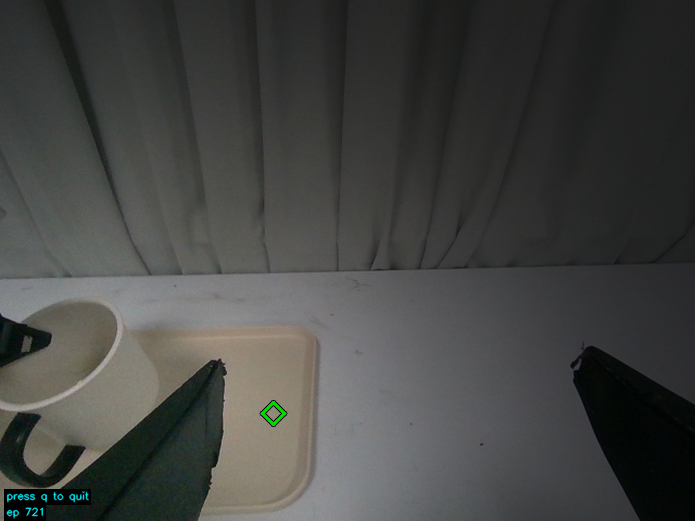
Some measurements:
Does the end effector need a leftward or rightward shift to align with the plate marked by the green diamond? Left, I think.
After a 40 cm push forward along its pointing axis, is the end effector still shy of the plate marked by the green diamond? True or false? False.
